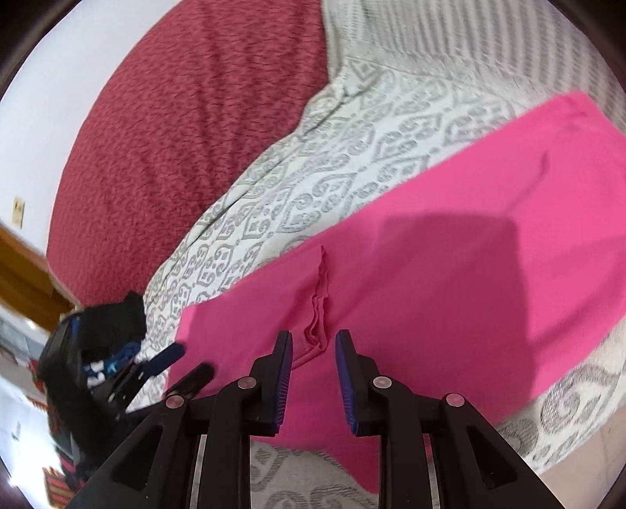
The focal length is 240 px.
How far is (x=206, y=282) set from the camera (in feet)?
1.294

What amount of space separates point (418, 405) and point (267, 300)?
16.9cm

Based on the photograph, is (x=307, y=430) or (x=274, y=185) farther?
(x=274, y=185)

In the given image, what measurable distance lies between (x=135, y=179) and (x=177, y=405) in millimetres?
566

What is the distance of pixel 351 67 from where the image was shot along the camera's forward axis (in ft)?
1.043

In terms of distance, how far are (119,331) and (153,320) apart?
183mm

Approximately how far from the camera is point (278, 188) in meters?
0.368

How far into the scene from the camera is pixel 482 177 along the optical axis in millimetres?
134

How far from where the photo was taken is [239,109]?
382 millimetres

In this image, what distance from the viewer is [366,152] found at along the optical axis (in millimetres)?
267

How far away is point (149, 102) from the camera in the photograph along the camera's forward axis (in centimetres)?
32.1

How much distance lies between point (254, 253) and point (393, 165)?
207 mm

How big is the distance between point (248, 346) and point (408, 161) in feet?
0.775

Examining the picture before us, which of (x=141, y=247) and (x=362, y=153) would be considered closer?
(x=362, y=153)

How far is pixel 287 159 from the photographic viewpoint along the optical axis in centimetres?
41.0

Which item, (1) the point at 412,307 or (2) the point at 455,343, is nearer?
(2) the point at 455,343

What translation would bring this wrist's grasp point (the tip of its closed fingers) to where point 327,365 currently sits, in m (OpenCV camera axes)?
(0.009, 0.024, 0.021)

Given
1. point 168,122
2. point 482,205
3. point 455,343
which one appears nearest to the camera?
point 455,343

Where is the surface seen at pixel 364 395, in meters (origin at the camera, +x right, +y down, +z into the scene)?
(0.018, 0.043, 0.075)

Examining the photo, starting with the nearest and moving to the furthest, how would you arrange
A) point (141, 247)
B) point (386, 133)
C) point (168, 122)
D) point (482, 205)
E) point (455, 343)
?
point (455, 343) < point (482, 205) < point (386, 133) < point (168, 122) < point (141, 247)

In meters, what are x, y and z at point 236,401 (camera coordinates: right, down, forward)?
(-0.025, 0.043, 0.069)

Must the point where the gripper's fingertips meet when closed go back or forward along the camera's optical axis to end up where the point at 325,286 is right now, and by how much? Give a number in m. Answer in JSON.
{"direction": "forward", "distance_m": 0.060}

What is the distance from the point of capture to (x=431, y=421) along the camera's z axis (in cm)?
6.4

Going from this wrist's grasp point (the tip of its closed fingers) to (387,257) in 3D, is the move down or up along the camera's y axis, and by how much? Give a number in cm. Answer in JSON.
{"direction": "up", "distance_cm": 4.7}

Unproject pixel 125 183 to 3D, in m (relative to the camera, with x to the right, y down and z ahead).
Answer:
(-0.439, -0.209, 0.415)

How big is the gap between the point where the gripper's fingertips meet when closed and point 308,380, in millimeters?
43

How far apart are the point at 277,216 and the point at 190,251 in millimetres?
283
